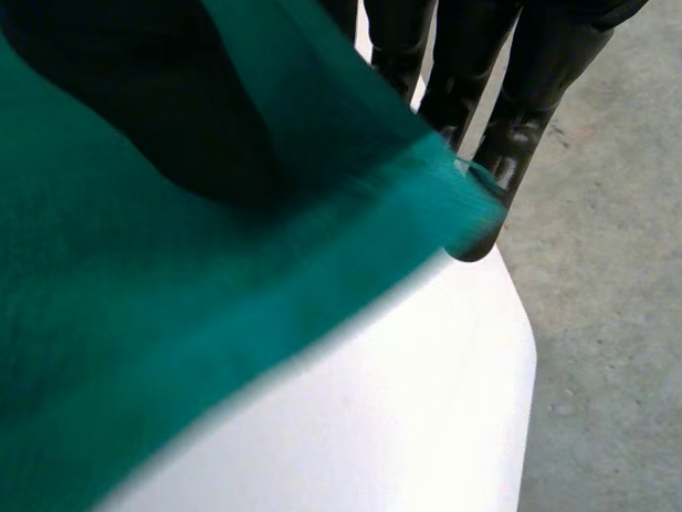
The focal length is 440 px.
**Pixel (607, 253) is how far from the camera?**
19.4 inches

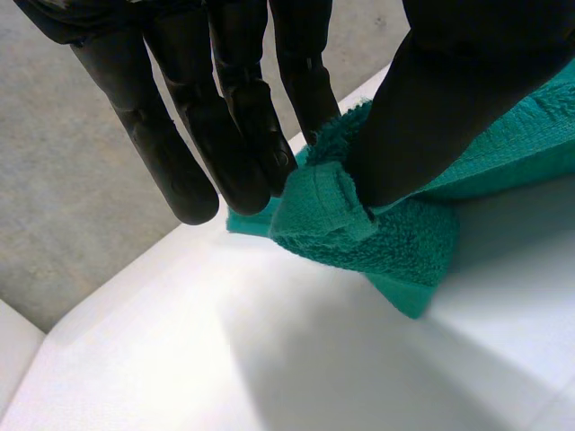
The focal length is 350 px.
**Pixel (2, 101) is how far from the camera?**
18.7 inches

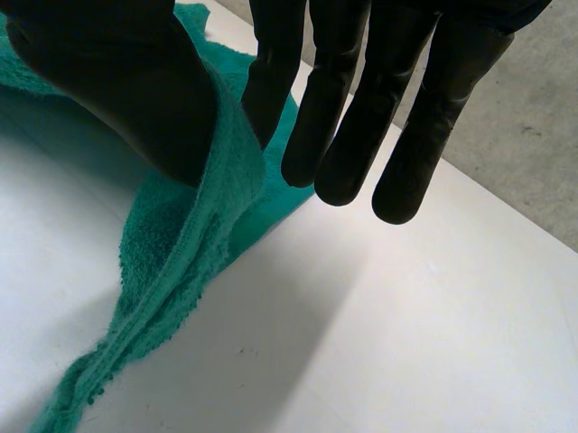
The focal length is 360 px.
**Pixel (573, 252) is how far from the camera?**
21.5 inches

